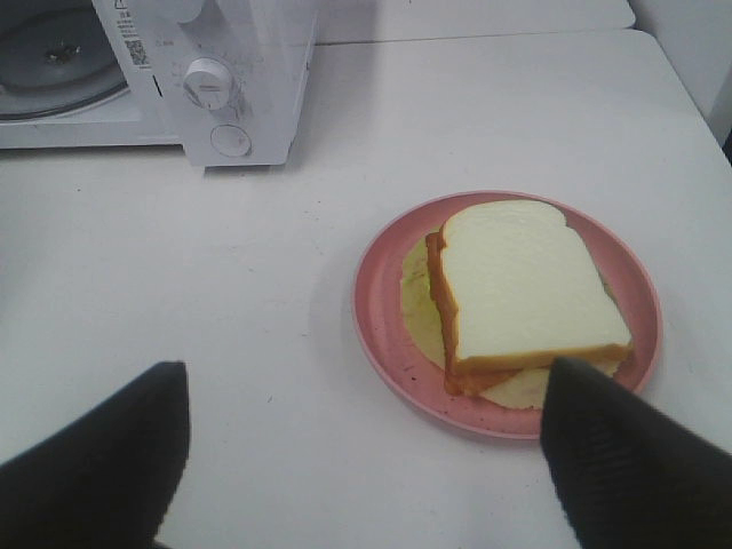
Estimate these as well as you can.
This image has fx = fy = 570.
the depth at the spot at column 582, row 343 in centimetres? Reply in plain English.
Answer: In this image, the depth of the spot at column 582, row 343 is roughly 34.7 cm.
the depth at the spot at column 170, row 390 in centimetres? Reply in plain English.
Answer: In this image, the depth of the spot at column 170, row 390 is roughly 10.8 cm.
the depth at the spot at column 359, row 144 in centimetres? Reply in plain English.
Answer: In this image, the depth of the spot at column 359, row 144 is roughly 56.7 cm.
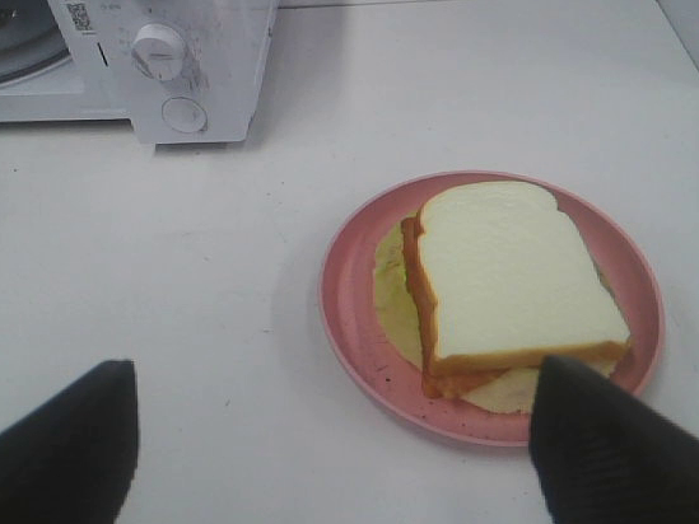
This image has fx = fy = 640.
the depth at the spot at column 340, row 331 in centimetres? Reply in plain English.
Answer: In this image, the depth of the spot at column 340, row 331 is roughly 41.2 cm.
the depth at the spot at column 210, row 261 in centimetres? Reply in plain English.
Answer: In this image, the depth of the spot at column 210, row 261 is roughly 46.7 cm.
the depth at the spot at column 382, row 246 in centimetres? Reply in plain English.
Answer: In this image, the depth of the spot at column 382, row 246 is roughly 43.9 cm.
